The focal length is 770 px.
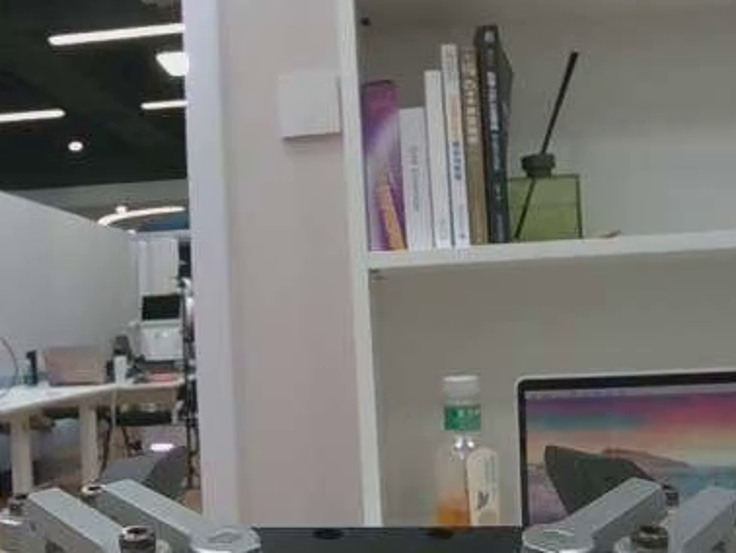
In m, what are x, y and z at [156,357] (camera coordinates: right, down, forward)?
(-1.630, 0.624, 5.818)

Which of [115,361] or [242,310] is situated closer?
[242,310]

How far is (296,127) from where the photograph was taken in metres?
1.09

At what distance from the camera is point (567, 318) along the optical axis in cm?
105.1

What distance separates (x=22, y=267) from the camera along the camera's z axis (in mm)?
5802

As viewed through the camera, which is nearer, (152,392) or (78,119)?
(152,392)

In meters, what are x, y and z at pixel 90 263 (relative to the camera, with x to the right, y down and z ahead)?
(-2.536, -0.114, 6.870)

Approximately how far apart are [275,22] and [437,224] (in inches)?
17.24

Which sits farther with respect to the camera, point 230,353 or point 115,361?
point 115,361

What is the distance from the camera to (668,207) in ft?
3.46

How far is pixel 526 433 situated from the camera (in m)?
0.71

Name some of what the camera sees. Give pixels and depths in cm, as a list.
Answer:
- drink bottle [466, 456]: 83.8 cm

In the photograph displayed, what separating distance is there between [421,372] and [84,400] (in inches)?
124.99

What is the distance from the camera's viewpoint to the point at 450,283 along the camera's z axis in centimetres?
106.0

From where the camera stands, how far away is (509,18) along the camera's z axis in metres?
1.05

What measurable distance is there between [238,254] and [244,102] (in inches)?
8.69

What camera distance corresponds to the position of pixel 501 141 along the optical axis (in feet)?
2.90

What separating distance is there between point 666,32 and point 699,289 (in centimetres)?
35.1
